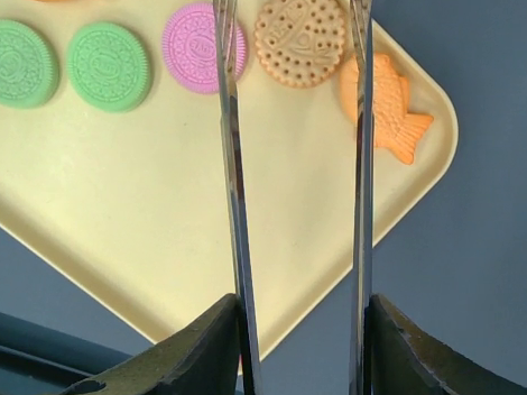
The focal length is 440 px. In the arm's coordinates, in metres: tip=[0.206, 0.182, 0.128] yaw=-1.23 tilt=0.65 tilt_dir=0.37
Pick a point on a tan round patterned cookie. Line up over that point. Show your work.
Tan round patterned cookie: pixel (301, 20)
Spot straight below the gripper: (310, 234)
Error right in the image ≈ -0.005 m
Error up in the image ≈ 0.113 m
Image right, in the arm's axes = (cos(yaw), sin(yaw)) = (cos(-1.23), sin(-1.23)) = (0.334, -0.942)
Image up, in the arm's axes = (-sin(yaw), cos(yaw)) = (0.942, 0.334)
Move = error right × image right + error up × image up = -0.005 × (0.334, -0.942) + 0.113 × (0.942, 0.334) = (0.105, 0.042) m
Target = tip + move = (0.206, 0.182) + (0.105, 0.042) = (0.311, 0.224) m
Length of the move = √(0.105² + 0.042²) = 0.113 m
Lined up to begin with (within 0.02 m)? 0.113 ≥ 0.02, so no
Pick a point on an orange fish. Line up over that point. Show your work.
Orange fish: pixel (400, 129)
Spot straight below the gripper: (310, 234)
Error right in the image ≈ 0.047 m
Error up in the image ≈ 0.061 m
Image right, in the arm's axes = (cos(yaw), sin(yaw)) = (cos(-1.23), sin(-1.23)) = (0.334, -0.942)
Image up, in the arm's axes = (-sin(yaw), cos(yaw)) = (0.942, 0.334)
Move = error right × image right + error up × image up = 0.047 × (0.334, -0.942) + 0.061 × (0.942, 0.334) = (0.073, -0.024) m
Target = tip + move = (0.206, 0.182) + (0.073, -0.024) = (0.279, 0.158) m
Length of the move = √(0.073² + (-0.024)²) = 0.077 m
Lined up to begin with (within 0.02 m)? 0.077 ≥ 0.02, so no
